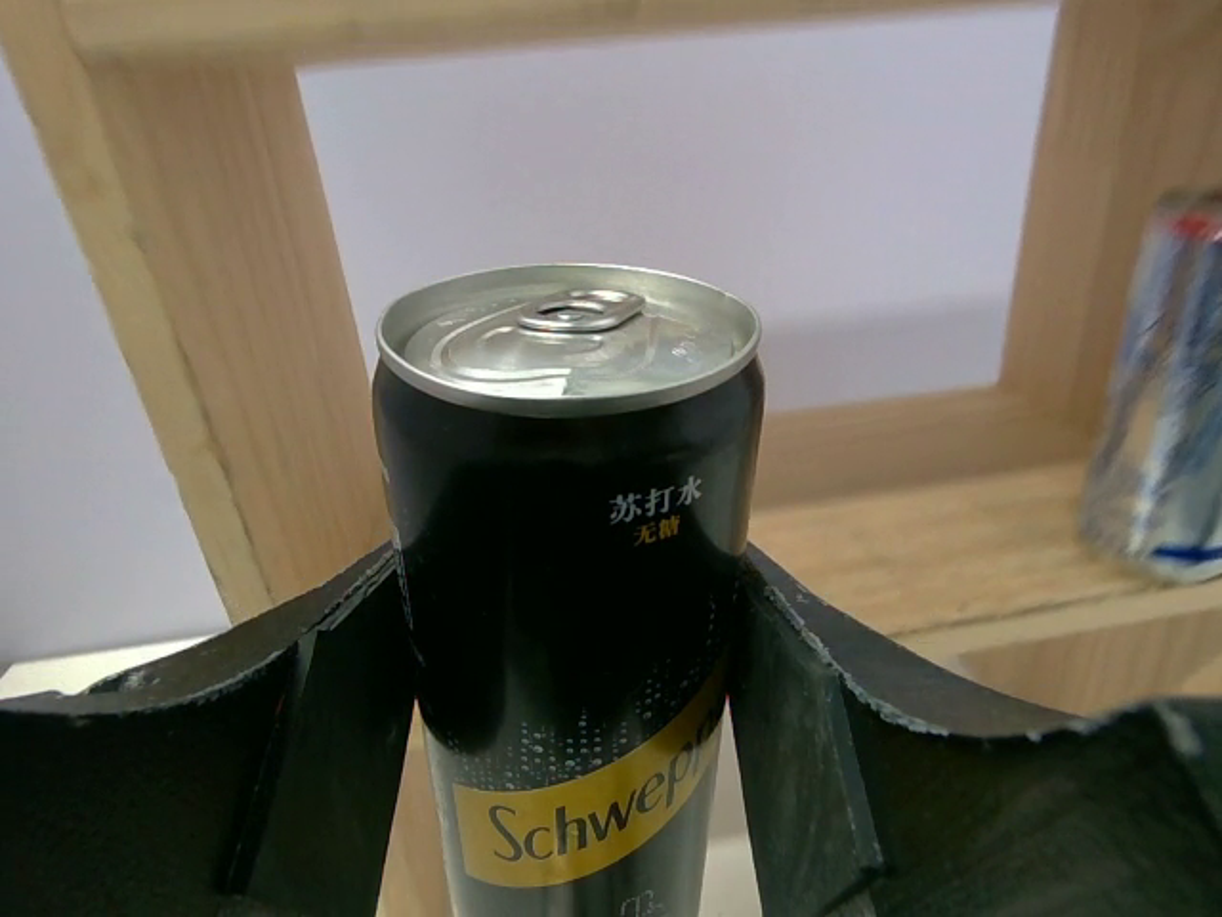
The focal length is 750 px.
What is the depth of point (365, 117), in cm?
48.9
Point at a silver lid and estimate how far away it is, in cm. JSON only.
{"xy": [545, 339], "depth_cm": 10.1}
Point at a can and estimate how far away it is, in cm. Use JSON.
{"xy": [1152, 501], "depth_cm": 26.8}
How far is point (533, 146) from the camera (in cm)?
50.8
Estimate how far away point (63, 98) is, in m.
0.161
